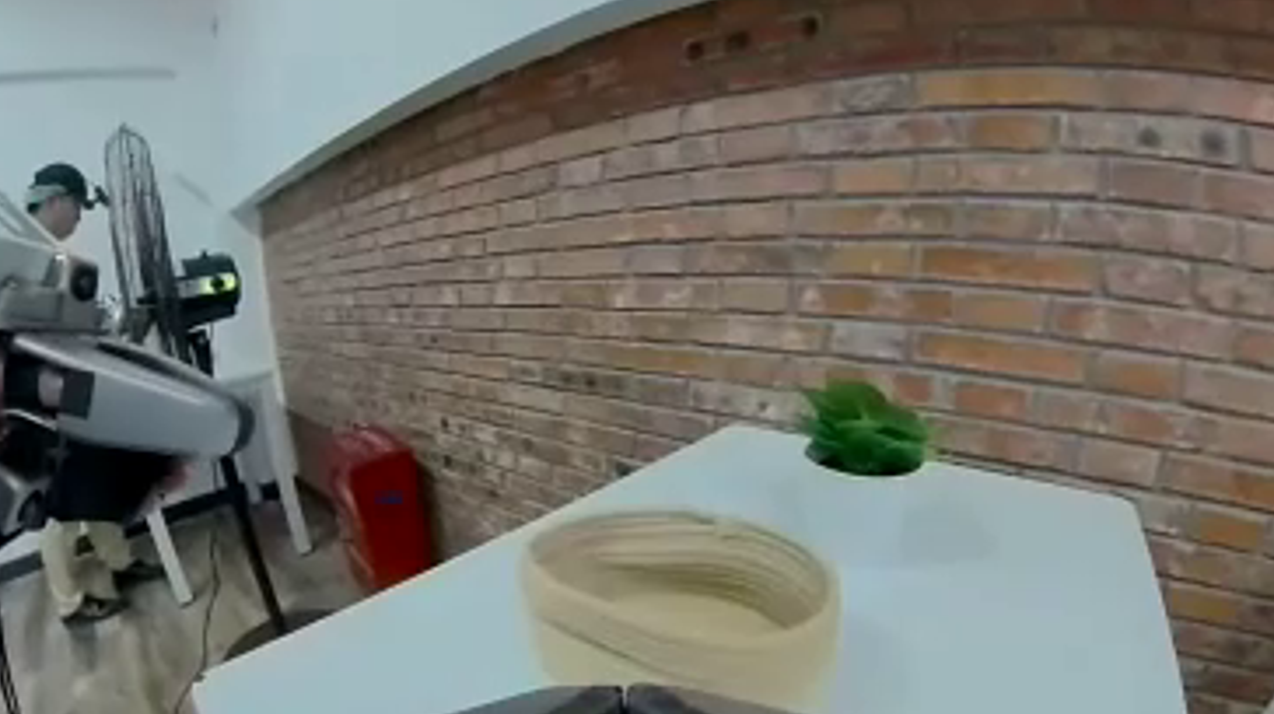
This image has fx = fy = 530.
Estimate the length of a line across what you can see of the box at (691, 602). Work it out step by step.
Real size ≈ 19.8 cm
Endpoints: (524, 579), (839, 623)
Apparent size = √((839 − 524)² + (623 − 579)²) = 318 px
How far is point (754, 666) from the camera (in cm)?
27.5
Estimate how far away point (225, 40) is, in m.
1.772
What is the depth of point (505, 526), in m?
1.425
